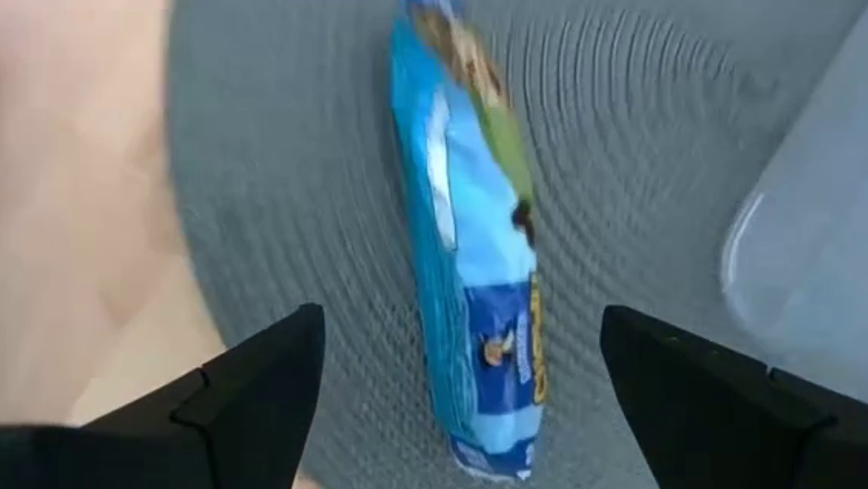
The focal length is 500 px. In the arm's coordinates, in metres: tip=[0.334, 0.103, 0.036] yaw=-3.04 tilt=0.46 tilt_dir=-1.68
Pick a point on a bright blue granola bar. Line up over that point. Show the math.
Bright blue granola bar: pixel (475, 237)
Going straight down, the gripper lands at: (458, 322)
Gap right in the picture ≈ 0.003 m
Gap up in the picture ≈ 0.020 m
Picture right, in the arm's axes = (cos(yaw), sin(yaw)) = (cos(-3.04), sin(-3.04)) = (-0.995, -0.101)
Picture up, in the arm's axes = (-sin(yaw), cos(yaw)) = (0.101, -0.995)
Move = gap right · picture right + gap up · picture up = 0.003 · (-0.995, -0.101) + 0.020 · (0.101, -0.995) = (-0.001, -0.020) m
Target = tip + move = (0.334, 0.103) + (-0.001, -0.020) = (0.333, 0.083) m
Length of the move = √((-0.001)² + (-0.020)²) = 0.02002 m
Lined up before the move (within 0.02 m)? 0.02002 ≥ 0.02, so no
